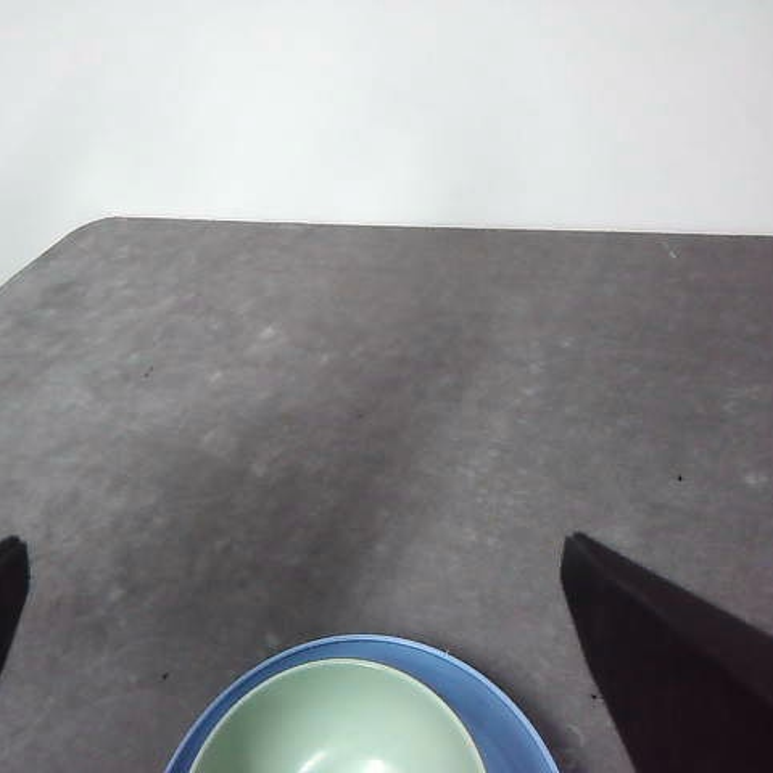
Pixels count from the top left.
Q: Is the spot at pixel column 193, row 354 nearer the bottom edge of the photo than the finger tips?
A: No
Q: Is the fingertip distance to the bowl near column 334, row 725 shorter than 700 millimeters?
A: Yes
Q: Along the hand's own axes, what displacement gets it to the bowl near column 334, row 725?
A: Right 20 millimeters, down 233 millimeters, forward 188 millimeters
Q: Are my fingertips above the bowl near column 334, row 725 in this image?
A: Yes
